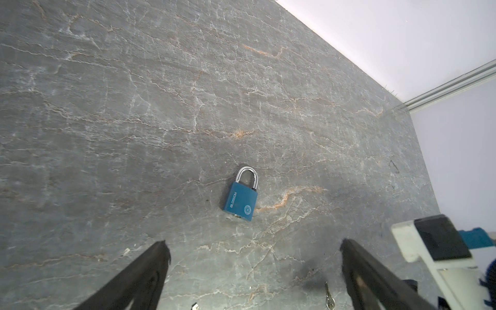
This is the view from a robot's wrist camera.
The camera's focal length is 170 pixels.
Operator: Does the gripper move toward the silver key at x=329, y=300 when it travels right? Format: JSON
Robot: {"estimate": true}
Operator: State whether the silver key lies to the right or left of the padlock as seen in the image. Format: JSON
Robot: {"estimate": "right"}
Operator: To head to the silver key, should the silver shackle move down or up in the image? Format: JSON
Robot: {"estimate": "down"}
